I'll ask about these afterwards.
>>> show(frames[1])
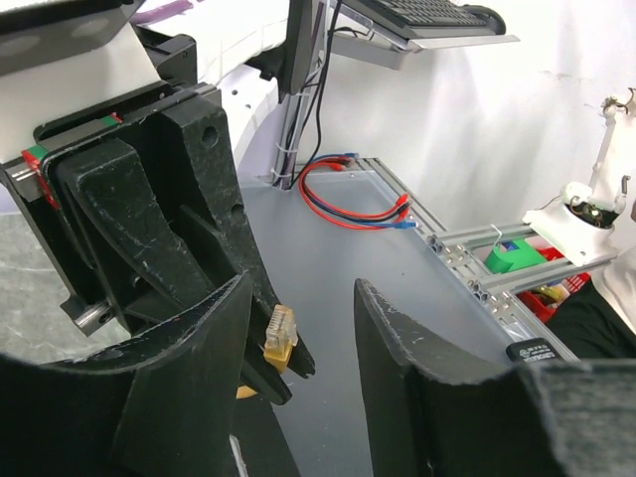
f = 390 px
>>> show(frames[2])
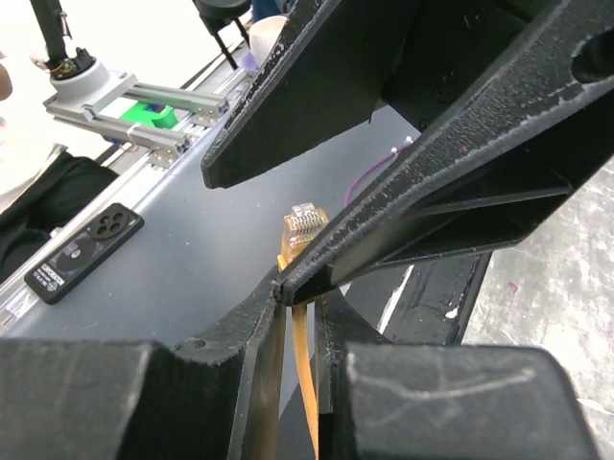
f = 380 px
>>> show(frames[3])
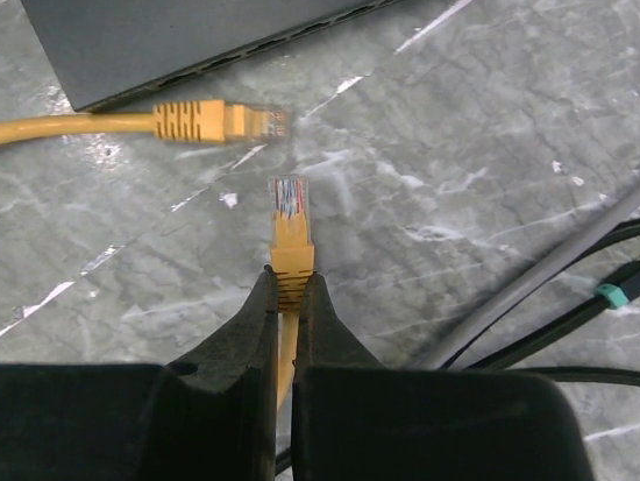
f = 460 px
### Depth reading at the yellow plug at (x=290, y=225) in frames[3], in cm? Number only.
13.6

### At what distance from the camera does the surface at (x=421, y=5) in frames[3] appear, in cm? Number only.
15.1

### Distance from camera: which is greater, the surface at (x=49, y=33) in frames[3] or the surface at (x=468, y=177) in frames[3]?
surface at (x=468, y=177) in frames[3]

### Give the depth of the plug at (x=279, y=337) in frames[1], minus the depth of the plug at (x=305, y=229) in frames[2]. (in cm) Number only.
3.2

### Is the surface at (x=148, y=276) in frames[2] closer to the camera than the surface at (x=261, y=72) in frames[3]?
Nope.

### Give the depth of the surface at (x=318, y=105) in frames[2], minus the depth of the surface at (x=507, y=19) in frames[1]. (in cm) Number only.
-78.3

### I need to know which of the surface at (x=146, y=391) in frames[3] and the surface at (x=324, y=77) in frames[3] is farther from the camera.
surface at (x=324, y=77) in frames[3]

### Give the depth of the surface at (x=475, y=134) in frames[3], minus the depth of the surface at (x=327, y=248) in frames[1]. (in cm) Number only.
-48.8

